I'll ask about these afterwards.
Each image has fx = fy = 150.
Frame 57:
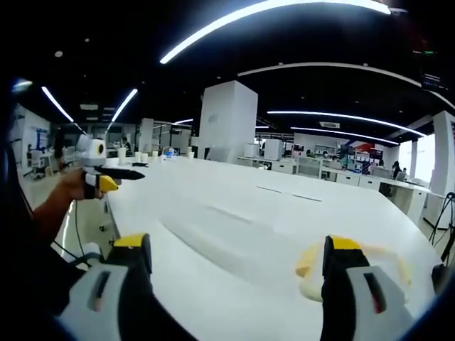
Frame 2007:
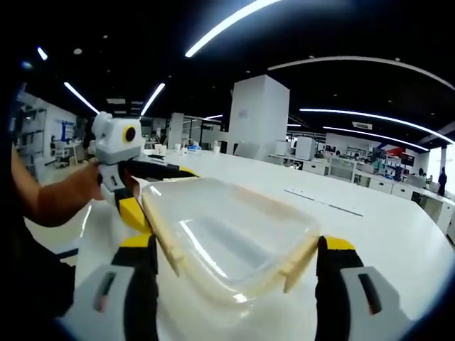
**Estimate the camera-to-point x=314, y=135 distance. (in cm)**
Around 527 cm.

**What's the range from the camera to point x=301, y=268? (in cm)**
Around 8 cm.

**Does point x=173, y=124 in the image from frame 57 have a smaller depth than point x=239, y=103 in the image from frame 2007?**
No.

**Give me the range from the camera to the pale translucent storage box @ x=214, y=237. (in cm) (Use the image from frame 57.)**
Around 26 cm.

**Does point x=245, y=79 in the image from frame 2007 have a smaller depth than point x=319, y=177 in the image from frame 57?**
No.

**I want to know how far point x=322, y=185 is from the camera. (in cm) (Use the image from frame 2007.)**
Around 63 cm.

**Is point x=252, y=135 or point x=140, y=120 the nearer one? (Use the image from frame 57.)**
Point x=252, y=135.

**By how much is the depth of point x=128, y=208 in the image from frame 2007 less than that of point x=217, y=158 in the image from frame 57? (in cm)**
203 cm.

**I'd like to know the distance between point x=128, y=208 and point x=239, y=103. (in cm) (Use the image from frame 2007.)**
Around 370 cm.

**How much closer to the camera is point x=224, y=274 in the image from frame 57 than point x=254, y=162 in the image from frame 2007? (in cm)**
108 cm.

